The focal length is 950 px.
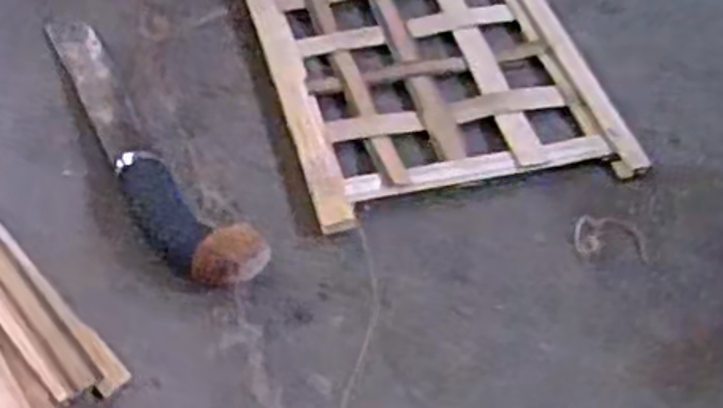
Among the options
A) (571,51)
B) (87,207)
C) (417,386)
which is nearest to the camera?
(417,386)

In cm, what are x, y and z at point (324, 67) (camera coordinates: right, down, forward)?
(-3.0, -10.7, 75.1)

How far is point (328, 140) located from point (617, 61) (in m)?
0.24

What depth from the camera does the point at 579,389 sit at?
0.58m

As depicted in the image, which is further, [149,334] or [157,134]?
[157,134]

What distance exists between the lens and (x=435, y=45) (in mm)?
773

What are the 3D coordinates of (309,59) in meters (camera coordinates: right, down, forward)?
(-0.042, -0.113, 0.755)

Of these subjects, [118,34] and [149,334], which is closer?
[149,334]

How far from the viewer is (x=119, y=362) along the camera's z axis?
57.2cm

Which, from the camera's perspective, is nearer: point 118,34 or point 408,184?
point 408,184

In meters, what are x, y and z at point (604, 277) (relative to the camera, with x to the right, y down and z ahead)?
(0.154, 0.047, 0.627)

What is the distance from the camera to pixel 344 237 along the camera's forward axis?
645 millimetres

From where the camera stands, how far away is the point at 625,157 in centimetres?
68.4

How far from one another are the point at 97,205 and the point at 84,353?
125 mm

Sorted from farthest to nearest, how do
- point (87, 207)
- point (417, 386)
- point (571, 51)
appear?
1. point (571, 51)
2. point (87, 207)
3. point (417, 386)

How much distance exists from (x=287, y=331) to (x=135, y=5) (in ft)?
1.19

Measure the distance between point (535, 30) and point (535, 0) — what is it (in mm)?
38

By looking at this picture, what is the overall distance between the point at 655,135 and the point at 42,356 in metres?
0.46

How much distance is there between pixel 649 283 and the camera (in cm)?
62.4

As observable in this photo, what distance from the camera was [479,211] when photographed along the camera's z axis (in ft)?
2.15

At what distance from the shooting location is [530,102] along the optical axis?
0.72 m

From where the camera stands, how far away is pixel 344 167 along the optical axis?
67.7 centimetres

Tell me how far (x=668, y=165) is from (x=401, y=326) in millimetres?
233
